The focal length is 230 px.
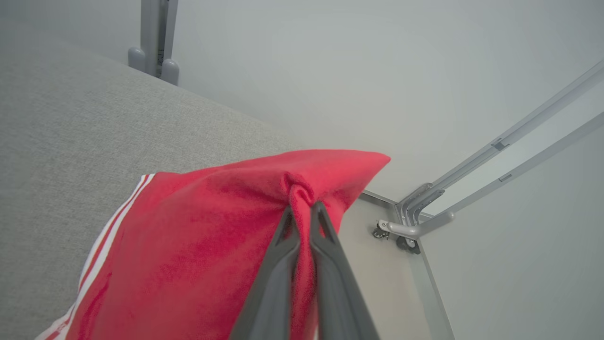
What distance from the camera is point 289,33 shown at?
536 mm

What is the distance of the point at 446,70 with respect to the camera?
23.10 inches

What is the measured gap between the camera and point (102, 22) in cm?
50.1

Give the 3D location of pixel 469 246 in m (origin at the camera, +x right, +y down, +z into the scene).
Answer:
(0.487, 0.171, 0.664)

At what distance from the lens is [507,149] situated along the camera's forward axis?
0.73m

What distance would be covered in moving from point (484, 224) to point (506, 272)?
5.39 inches

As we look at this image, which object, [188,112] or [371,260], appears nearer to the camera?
[188,112]

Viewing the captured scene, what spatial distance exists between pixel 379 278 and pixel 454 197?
43.4 cm

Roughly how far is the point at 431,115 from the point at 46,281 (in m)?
0.82

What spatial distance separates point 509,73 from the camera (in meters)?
0.58

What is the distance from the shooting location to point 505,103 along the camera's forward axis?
0.64 m

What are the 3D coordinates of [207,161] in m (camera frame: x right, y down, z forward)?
(-0.122, -0.034, 0.299)

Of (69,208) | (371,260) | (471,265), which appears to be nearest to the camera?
(69,208)

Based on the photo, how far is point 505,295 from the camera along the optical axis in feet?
1.79

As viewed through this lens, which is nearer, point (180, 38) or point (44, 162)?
point (44, 162)

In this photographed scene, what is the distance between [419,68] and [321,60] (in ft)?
0.82

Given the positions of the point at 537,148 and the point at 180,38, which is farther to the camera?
the point at 537,148

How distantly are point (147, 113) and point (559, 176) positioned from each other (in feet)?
2.83

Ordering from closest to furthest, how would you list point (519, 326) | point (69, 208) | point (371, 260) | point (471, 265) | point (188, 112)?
1. point (69, 208)
2. point (188, 112)
3. point (519, 326)
4. point (471, 265)
5. point (371, 260)

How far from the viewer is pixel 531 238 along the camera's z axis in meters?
0.54

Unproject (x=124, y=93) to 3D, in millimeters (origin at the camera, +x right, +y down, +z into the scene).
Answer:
(-234, -124, 301)

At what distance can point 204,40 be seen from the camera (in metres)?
0.55

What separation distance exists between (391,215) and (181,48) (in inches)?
37.45
